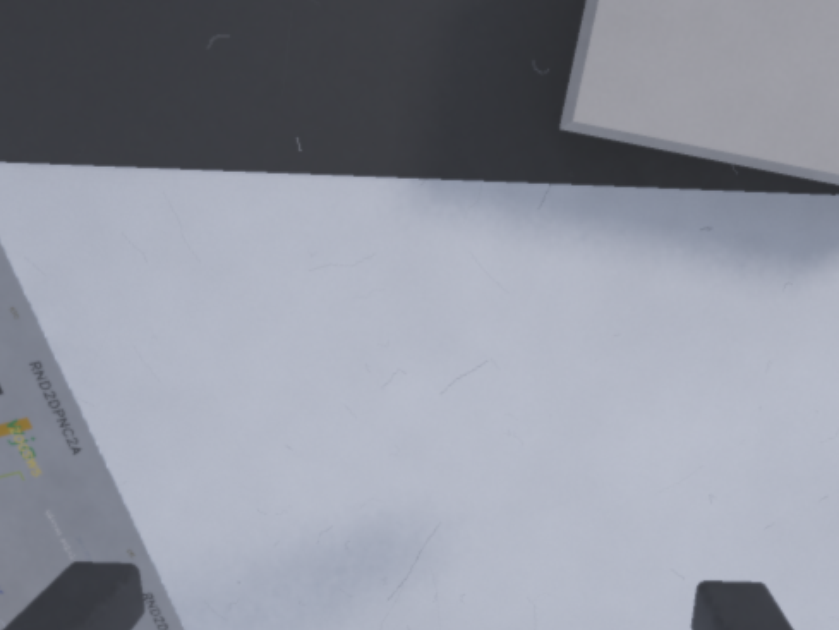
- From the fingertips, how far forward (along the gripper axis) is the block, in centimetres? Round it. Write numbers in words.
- Three centimetres.
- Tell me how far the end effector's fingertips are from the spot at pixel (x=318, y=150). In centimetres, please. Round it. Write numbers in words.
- Ten centimetres.
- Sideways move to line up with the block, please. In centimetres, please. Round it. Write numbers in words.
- Right: six centimetres.
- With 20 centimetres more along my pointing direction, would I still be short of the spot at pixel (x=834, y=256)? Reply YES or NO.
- NO.
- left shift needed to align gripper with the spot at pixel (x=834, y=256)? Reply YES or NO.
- NO.
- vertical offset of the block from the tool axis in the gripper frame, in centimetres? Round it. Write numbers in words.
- Up: eight centimetres.
